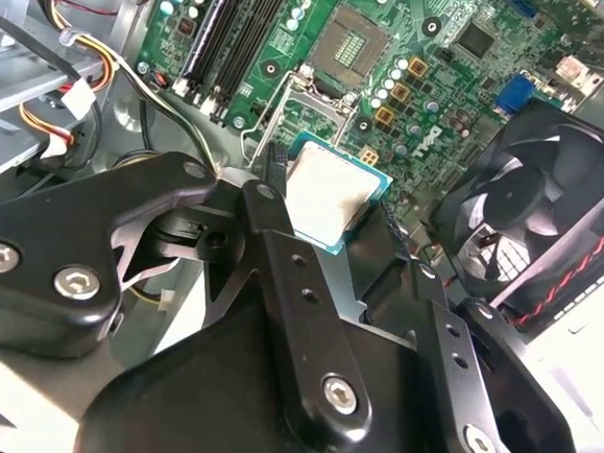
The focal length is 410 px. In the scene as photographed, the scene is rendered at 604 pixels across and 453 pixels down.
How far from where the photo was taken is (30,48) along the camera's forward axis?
20.1cm

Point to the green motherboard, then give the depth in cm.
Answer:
[450,89], 28.2 cm

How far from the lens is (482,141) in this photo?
0.299 metres

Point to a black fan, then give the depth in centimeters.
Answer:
[544,204], 19.7 centimeters

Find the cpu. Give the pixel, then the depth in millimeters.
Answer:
[337,192], 149 millimeters

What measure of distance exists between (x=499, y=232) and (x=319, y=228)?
0.373 ft

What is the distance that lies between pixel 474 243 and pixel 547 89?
126mm

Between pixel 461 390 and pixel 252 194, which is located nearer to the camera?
pixel 461 390

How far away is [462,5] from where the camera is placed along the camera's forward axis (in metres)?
0.256

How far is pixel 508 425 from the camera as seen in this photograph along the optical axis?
9.7cm

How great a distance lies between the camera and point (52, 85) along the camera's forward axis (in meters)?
0.198

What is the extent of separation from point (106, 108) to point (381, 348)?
28.4 cm

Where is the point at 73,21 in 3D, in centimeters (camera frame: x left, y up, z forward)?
(15.3, 13.8, 26.9)

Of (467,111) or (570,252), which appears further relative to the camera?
(467,111)

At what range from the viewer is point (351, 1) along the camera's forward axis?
0.833 feet

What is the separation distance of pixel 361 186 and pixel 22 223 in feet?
0.351

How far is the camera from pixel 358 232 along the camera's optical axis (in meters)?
0.156

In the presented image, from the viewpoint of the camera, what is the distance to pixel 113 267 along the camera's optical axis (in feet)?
0.226

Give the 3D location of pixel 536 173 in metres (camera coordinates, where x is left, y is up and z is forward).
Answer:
(-0.116, 0.026, 0.206)

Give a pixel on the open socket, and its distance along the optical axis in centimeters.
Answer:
[353, 43], 26.5 centimeters

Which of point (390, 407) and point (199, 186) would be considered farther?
point (199, 186)
